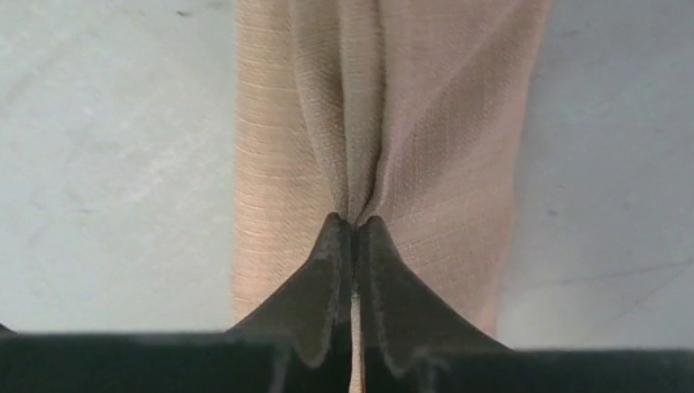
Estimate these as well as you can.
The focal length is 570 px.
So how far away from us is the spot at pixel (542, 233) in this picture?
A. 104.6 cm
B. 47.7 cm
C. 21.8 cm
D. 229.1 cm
C. 21.8 cm
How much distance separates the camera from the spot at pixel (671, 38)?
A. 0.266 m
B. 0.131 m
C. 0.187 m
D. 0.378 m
C. 0.187 m
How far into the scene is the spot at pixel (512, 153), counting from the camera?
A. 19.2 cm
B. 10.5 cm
A. 19.2 cm
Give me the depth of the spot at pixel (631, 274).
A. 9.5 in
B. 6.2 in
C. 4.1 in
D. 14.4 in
A. 9.5 in
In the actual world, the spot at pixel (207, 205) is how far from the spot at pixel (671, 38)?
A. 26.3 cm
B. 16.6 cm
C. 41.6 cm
B. 16.6 cm
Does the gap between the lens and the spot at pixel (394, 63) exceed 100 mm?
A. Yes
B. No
A. Yes
